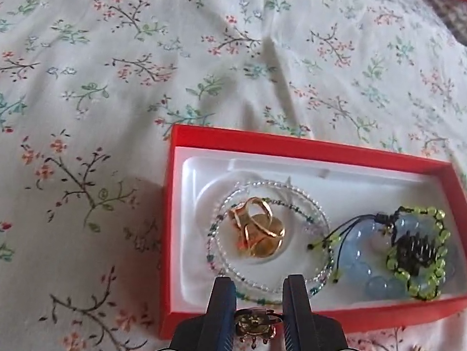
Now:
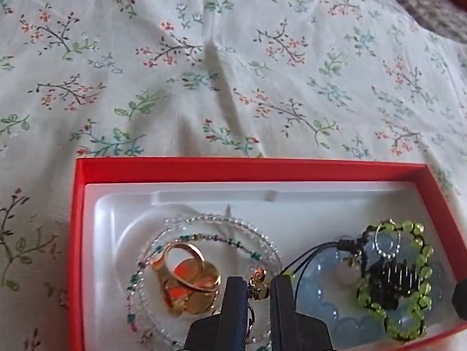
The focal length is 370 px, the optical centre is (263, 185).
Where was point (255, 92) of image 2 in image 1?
[307, 87]
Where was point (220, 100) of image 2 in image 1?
[277, 91]
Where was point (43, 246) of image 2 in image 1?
[124, 197]
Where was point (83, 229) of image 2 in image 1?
[174, 182]
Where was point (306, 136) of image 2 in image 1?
[350, 130]
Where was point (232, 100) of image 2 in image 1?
[288, 92]
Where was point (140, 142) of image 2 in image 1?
[210, 119]
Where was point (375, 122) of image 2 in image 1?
[409, 125]
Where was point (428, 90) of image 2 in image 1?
[459, 102]
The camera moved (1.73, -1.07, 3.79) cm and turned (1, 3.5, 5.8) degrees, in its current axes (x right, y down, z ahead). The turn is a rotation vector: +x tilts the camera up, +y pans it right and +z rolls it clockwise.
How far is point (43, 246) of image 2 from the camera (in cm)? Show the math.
In image 1: (124, 197)
Lens distortion: too large to triangulate
Estimated depth ≈ 15.6 cm
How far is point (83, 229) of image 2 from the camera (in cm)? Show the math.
In image 1: (174, 182)
Lens distortion: too large to triangulate
Estimated depth ≈ 13.0 cm
